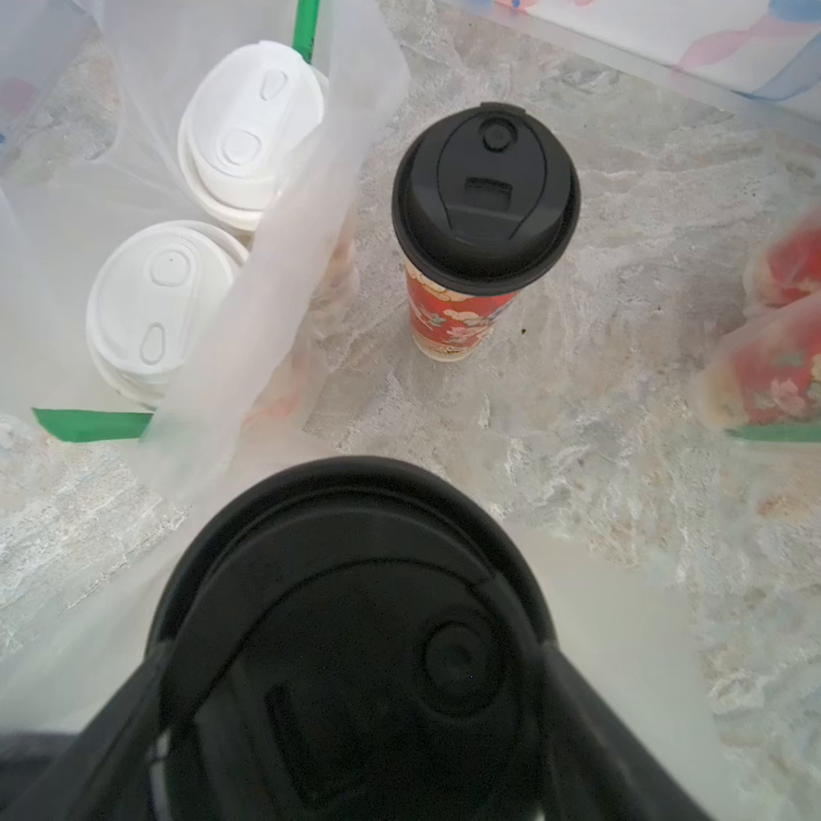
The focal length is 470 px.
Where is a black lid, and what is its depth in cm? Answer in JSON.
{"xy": [486, 197], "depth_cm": 21.7}
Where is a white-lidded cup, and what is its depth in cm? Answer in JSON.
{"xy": [165, 278], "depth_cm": 22.0}
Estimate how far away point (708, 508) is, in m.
0.352
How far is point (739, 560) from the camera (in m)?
0.344
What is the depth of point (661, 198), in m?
0.400
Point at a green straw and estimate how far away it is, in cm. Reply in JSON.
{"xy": [305, 45], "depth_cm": 24.0}
